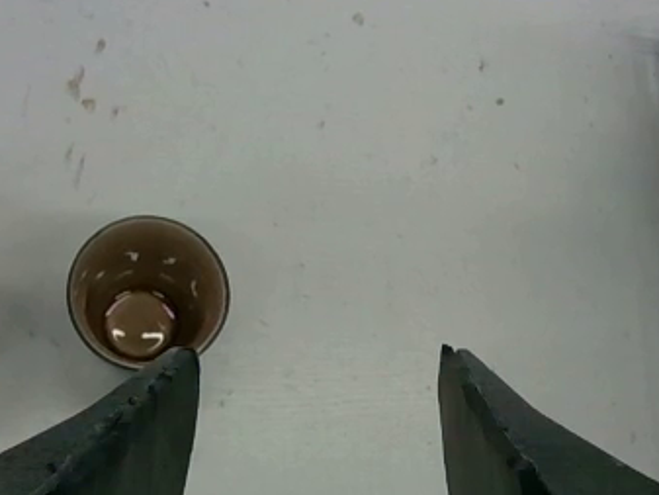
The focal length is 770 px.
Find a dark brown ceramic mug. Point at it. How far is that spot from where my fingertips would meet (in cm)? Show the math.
Where the fingertips would meet: pixel (312, 400), depth ≈ 14.8 cm
Dark brown ceramic mug: pixel (149, 286), depth ≈ 39.2 cm
Forward = object depth − fingertip depth = 39.2 − 14.8 = 24.4 cm
Right of the fingertips ≈ -9.7 cm
Down from the fingertips ≈ -1.8 cm
Total distance = √(forward² + right² + down²) = √(24.4² + (-9.7)² + (-1.8)²) = 26.3 cm
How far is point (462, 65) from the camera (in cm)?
50.8
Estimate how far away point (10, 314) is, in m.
0.381
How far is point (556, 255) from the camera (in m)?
0.490
